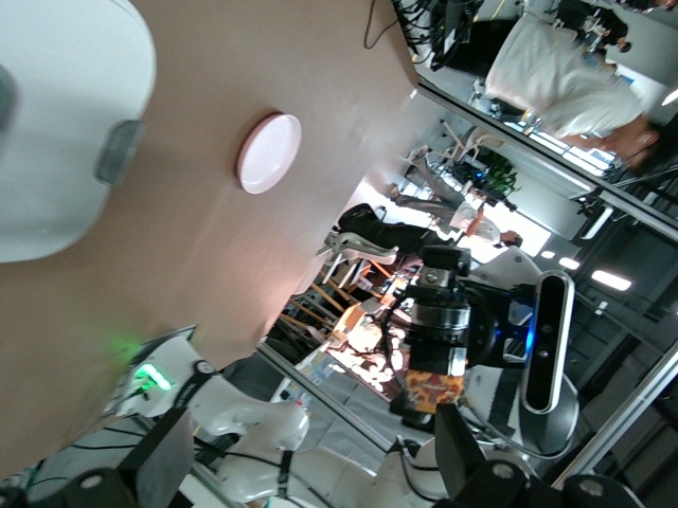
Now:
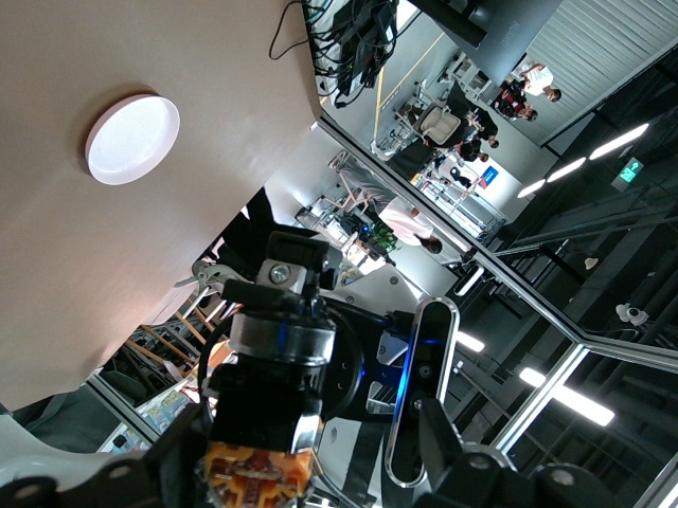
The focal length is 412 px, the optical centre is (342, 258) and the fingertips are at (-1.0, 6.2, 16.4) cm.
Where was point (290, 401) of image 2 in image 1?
[447, 349]
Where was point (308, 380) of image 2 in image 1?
[456, 337]
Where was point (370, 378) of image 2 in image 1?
[504, 335]
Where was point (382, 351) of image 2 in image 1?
[513, 315]
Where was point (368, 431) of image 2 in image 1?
[506, 379]
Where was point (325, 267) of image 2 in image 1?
[460, 266]
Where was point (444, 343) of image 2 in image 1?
[560, 308]
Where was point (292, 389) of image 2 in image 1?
[447, 343]
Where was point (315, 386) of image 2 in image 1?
[461, 341]
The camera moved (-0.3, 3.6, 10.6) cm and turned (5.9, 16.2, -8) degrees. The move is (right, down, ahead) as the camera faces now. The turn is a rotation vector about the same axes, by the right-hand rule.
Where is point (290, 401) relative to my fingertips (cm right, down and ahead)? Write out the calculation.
In image 1: (447, 349)
Lens distortion: small, but the parallax is too slight for a reliable depth
Depth by eye ≈ 14.6 cm
Right of the camera = (x - centre x) · depth / focal length = (290 - 342) · 14.6 / 412 = -1.8 cm
Down from the camera = (y - centre y) · depth / focal length = (401 - 258) · 14.6 / 412 = 5.1 cm
Offset = (right, down, depth) - fingertips = (-1.8, 5.1, 14.6) - (-1.0, 6.2, 16.4) = (-0.8, -1.1, -1.8) cm
Between the fingers? maybe
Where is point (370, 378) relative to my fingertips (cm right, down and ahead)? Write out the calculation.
In image 1: (504, 335)
Lens distortion: small
Without the rotation = (504, 335) rotated by (-5.9, -16.2, 8) degrees = (368, 387)
Disparity in y = 387 - 378 = 9 px, too small to triangulate
Depth by eye ≈ 26.3 cm
Right of the camera = (x - centre x) · depth / focal length = (370 - 342) · 26.3 / 412 = 1.8 cm
Down from the camera = (y - centre y) · depth / focal length = (378 - 258) · 26.3 / 412 = 7.7 cm
Offset = (right, down, depth) - fingertips = (1.8, 7.7, 26.3) - (-1.0, 6.2, 16.4) = (2.8, 1.5, 9.9) cm
Between the fingers? no
